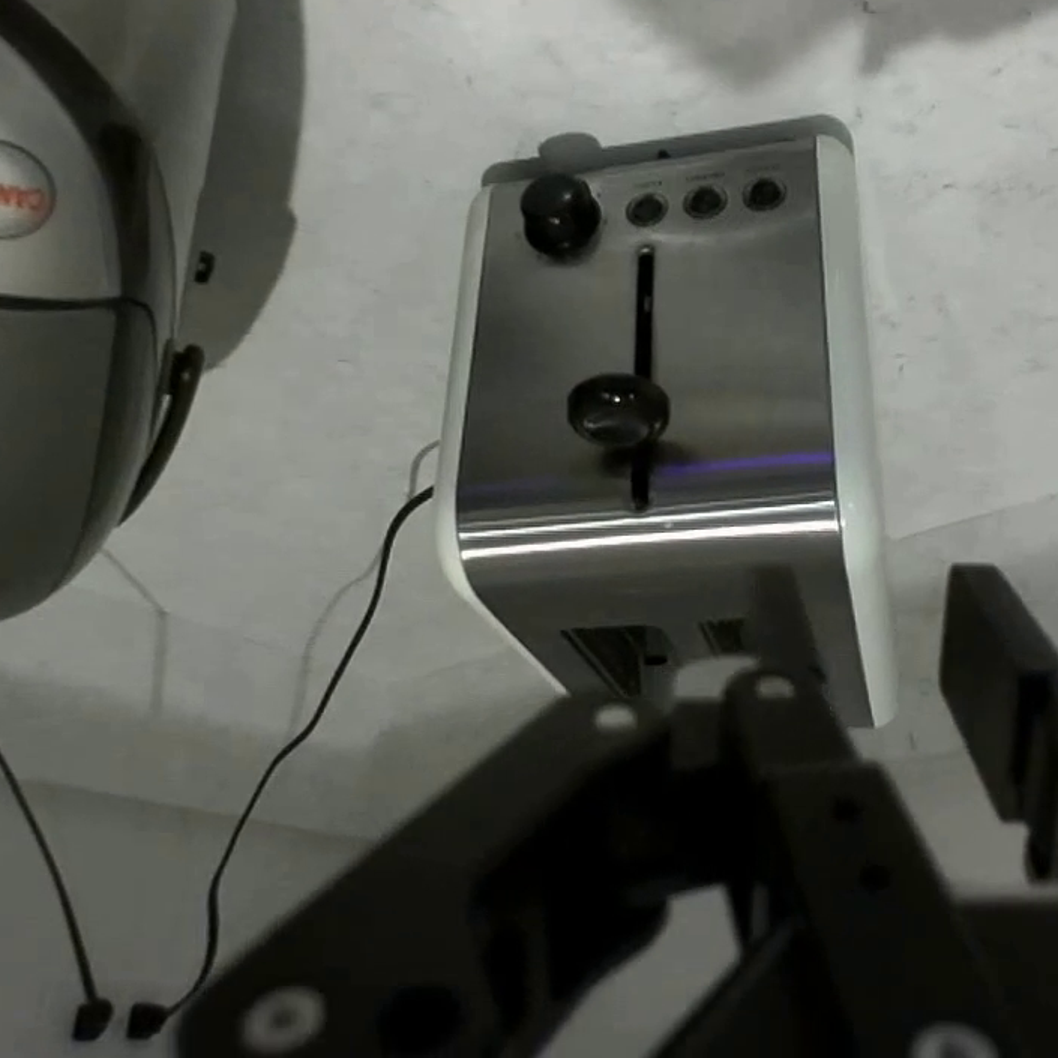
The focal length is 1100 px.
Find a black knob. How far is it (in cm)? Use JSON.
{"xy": [559, 200], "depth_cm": 40.0}
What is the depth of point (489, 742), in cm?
98.2
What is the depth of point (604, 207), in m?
0.415
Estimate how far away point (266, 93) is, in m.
0.425
